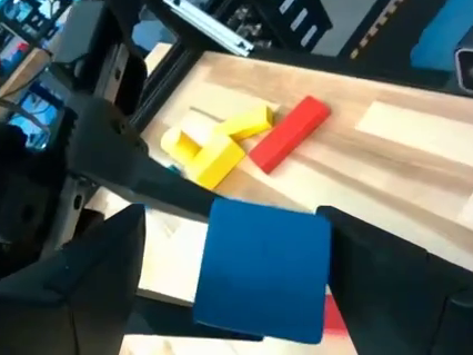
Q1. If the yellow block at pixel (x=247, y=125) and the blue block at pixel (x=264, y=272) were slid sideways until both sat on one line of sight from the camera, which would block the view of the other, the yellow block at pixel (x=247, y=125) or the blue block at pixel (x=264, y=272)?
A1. the blue block

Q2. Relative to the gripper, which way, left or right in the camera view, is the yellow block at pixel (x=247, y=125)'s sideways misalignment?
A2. right

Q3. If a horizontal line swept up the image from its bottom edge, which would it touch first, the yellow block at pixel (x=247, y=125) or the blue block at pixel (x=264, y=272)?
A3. the blue block

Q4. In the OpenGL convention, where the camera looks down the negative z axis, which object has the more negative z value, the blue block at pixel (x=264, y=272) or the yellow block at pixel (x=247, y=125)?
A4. the yellow block

